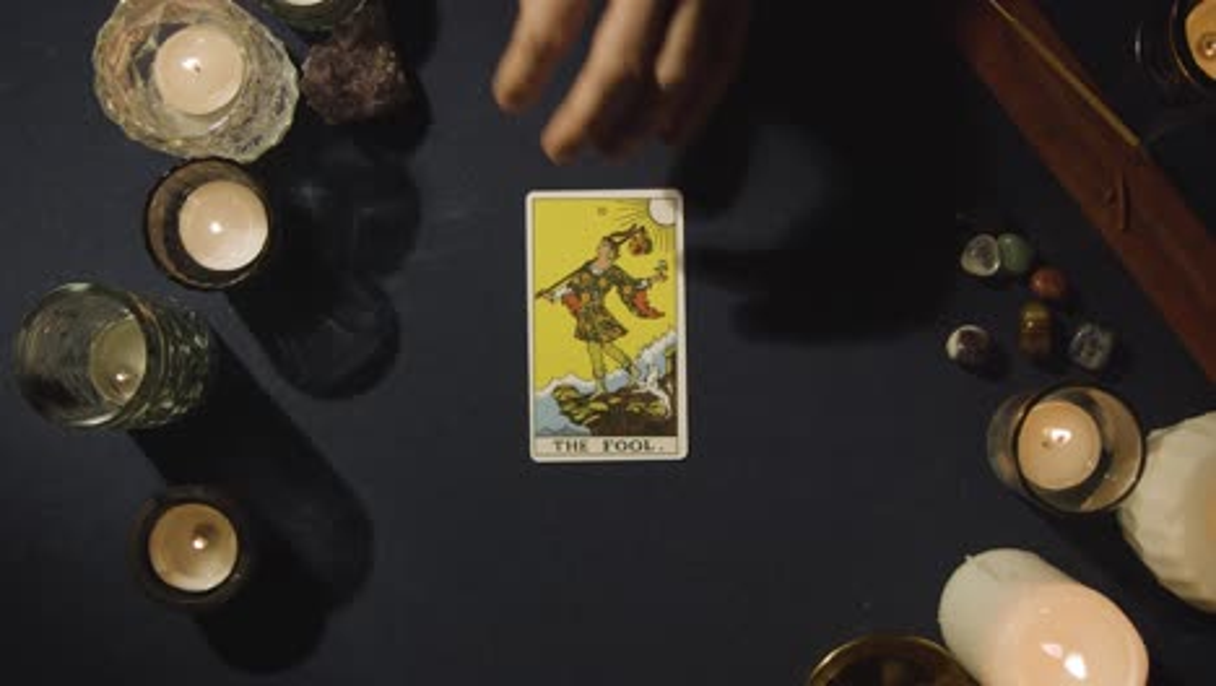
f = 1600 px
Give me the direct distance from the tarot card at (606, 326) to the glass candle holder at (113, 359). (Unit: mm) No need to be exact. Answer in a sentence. They're about 213 mm apart.
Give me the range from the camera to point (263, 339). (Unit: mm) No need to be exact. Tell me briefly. Roughly 706 mm from the viewpoint.
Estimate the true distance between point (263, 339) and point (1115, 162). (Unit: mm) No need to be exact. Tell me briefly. Roughly 387 mm.
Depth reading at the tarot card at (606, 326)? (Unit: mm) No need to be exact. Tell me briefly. About 709 mm.
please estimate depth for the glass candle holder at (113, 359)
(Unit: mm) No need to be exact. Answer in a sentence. It's about 683 mm away.
